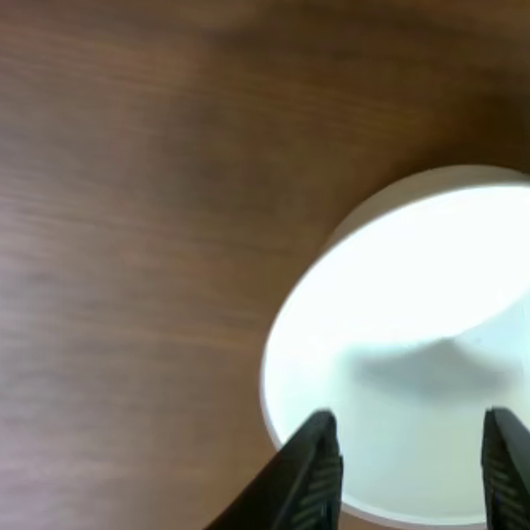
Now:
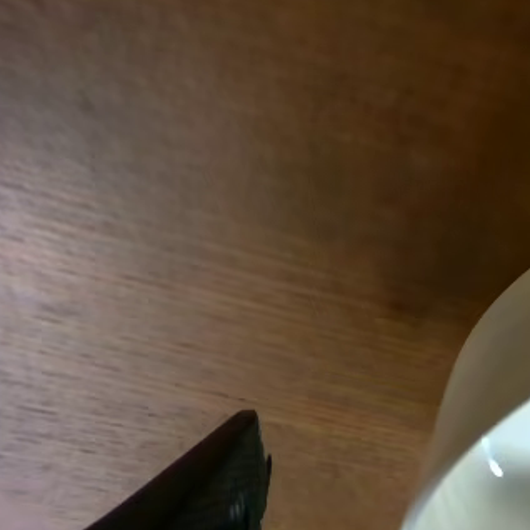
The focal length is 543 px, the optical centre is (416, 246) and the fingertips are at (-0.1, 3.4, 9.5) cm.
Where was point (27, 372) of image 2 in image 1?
[16, 325]
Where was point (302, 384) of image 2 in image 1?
[216, 312]
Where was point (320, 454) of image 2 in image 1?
[235, 363]
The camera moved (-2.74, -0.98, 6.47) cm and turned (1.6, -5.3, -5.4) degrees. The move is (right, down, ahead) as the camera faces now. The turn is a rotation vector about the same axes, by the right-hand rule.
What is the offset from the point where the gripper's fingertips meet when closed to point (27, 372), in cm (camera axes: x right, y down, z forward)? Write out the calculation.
In image 1: (16, 325)
Lens distortion: small
With the camera's turn undone = (16, 325) rotated by (-1.6, 5.3, 5.4) degrees = (82, 302)
Shift in y = 302 - 372 = -70 px
Pixels from centre = 302 - 246 = 56 px
Depth = (focal length * move down - pixels from centre * move ahead) / shift = (543 * (-0.98) - 56 * 6.47) / (-70) = (-532.14 - 362.32) / (-70) = -894.46 / (-70) = 12.8 cm
Right of the camera = (x - centre x) * depth / focal length = (27 - 416) * 12.8 / 543 = -9.2 cm
Down from the camera = (y - centre y) * depth / focal length = (372 - 246) * 12.8 / 543 = 3.0 cm
From the fingertips = (right, down, depth) - fingertips = (-9.2, 3.0, 12.8) - (-0.1, 3.4, 9.5) = (-9.1, -0.4, 3.3) cm
Between the fingers? no
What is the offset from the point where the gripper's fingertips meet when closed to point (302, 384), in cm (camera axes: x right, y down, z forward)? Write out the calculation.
In image 1: (216, 312)
Lens distortion: small
With the camera's turn undone = (216, 312) rotated by (-1.6, 5.3, 5.4) degrees = (265, 309)
Shift in y = 309 - 384 = -75 px
Pixels from centre = 309 - 246 = 63 px
Depth = (focal length * move down - pixels from centre * move ahead) / shift = (543 * (-0.98) - 63 * 6.47) / (-75) = (-532.14 - 407.61) / (-75) = -939.75 / (-75) = 12.5 cm
Right of the camera = (x - centre x) * depth / focal length = (302 - 416) * 12.5 / 543 = -2.6 cm
Down from the camera = (y - centre y) * depth / focal length = (384 - 246) * 12.5 / 543 = 3.2 cm
From the fingertips = (right, down, depth) - fingertips = (-2.6, 3.2, 12.5) - (-0.1, 3.4, 9.5) = (-2.5, -0.2, 3.0) cm
Between the fingers? no
